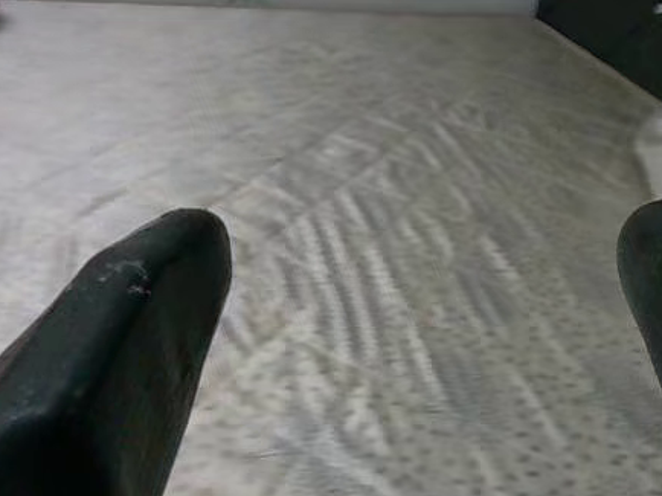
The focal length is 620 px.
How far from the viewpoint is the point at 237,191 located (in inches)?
30.44

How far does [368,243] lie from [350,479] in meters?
0.29

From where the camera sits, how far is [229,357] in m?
0.57

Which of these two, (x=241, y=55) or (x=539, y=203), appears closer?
(x=539, y=203)

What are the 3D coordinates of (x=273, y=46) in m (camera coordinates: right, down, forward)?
(-0.108, -0.380, 1.159)

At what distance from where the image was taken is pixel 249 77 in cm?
104.0

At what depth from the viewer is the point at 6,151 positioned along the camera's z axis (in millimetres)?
794

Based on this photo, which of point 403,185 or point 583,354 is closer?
point 583,354

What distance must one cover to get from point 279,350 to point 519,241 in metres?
0.34

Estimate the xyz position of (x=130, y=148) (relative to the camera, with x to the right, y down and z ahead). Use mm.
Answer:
(-261, -130, 827)

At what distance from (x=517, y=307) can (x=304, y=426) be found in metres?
0.27

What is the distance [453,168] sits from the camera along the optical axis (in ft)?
2.85

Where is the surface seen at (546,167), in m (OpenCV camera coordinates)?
(0.321, -0.120, 0.893)

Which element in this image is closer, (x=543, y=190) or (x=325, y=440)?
(x=325, y=440)

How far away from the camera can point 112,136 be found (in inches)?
33.35

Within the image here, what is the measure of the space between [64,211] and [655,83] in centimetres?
105.5

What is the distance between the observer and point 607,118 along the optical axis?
3.457 feet

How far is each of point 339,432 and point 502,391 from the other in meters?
0.15

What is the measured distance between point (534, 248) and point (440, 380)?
0.26 m

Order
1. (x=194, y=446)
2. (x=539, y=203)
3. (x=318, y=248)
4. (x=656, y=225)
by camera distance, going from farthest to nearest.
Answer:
(x=539, y=203) → (x=318, y=248) → (x=194, y=446) → (x=656, y=225)

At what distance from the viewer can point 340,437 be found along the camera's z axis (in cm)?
50.8

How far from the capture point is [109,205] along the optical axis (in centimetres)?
72.8

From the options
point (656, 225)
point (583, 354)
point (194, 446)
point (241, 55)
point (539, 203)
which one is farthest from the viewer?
point (241, 55)
